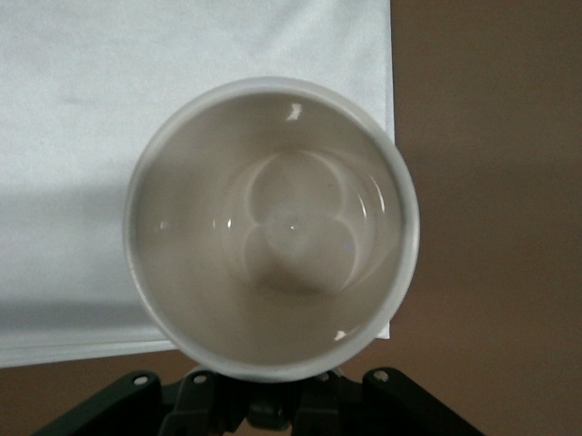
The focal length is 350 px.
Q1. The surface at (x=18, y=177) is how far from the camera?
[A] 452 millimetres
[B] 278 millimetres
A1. B

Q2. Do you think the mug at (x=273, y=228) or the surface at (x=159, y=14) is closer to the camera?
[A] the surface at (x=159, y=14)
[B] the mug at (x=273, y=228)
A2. B

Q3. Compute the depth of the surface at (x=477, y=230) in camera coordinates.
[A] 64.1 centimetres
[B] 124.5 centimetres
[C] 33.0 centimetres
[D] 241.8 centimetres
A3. C

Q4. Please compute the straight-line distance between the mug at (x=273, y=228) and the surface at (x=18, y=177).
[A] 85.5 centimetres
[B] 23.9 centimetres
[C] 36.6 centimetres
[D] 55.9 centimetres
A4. B

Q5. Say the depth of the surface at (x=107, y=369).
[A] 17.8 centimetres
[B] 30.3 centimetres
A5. B

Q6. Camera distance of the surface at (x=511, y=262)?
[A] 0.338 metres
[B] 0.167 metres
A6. A

